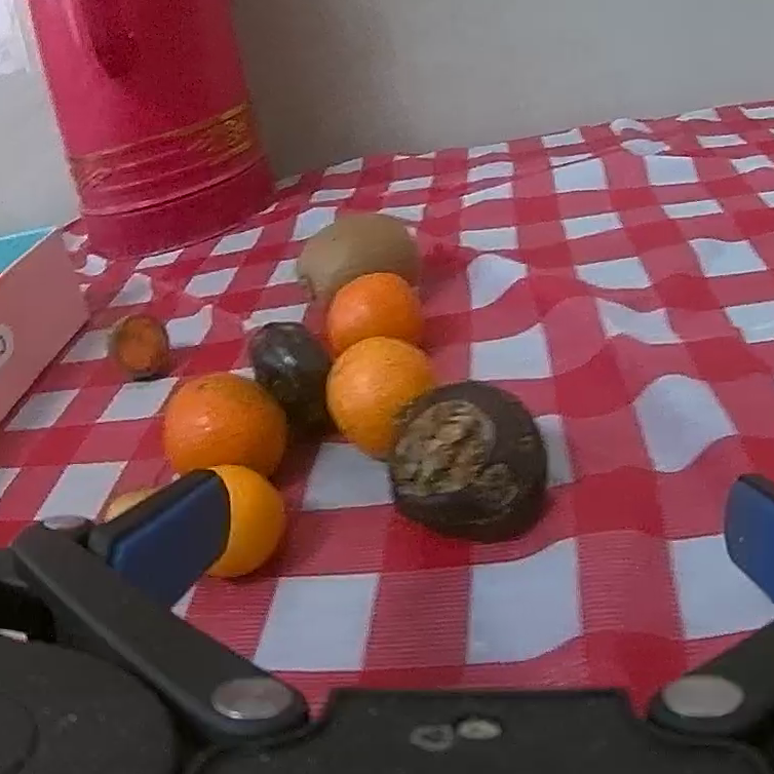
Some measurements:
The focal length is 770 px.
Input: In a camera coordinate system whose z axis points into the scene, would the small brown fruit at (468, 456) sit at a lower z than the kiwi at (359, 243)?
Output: Yes.
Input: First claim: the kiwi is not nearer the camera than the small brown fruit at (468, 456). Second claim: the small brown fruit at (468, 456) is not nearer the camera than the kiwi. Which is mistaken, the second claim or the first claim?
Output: The second claim.
